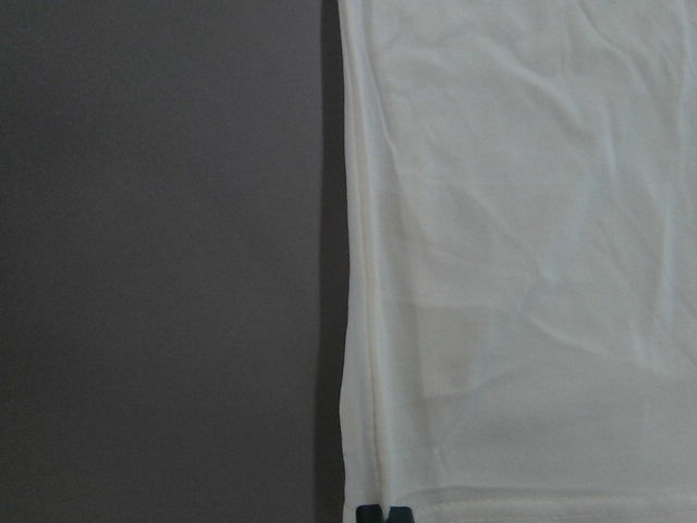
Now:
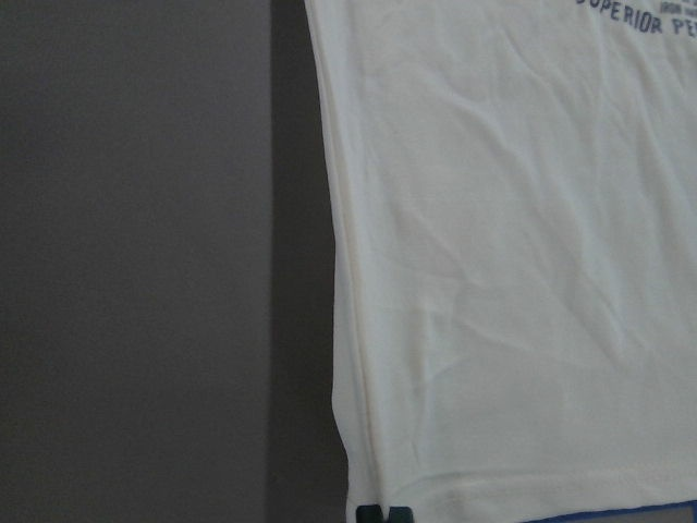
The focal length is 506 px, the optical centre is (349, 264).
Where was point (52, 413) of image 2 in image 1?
[90, 420]
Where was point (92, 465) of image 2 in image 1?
[132, 478]
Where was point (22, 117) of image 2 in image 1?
[57, 96]
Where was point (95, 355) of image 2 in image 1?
[135, 357]
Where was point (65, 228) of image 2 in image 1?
[104, 217]
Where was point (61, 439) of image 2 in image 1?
[99, 449]
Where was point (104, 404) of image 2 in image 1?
[145, 411]
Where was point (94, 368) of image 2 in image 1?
[134, 371]
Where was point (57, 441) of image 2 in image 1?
[95, 452]
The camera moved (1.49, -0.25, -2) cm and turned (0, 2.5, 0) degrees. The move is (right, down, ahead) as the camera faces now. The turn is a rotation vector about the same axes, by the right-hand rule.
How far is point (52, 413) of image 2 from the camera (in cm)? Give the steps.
In image 1: (90, 420)
Lens distortion: small
With the camera's turn undone = (90, 420) rotated by (0, -2.5, 0) degrees = (61, 424)
Parallax in y = 424 - 413 = 11 px
Pixels from centre = 424 - 264 = 160 px
Depth = (focal length * move down - pixels from centre * move ahead) / parallax = (506 * (-0.25) - 160 * (-2)) / 11 = (-126.5 - (-320)) / 11 = 193.5 / 11 = 17.6 cm
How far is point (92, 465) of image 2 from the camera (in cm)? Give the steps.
In image 1: (132, 478)
Lens distortion: small
With the camera's turn undone = (132, 478) rotated by (0, -2.5, 0) degrees = (105, 482)
Parallax in y = 482 - 465 = 17 px
Pixels from centre = 482 - 264 = 218 px
Depth = (focal length * move down - pixels from centre * move ahead) / parallax = (506 * (-0.25) - 218 * (-2)) / 17 = (-126.5 - (-436)) / 17 = 309.5 / 17 = 18.2 cm
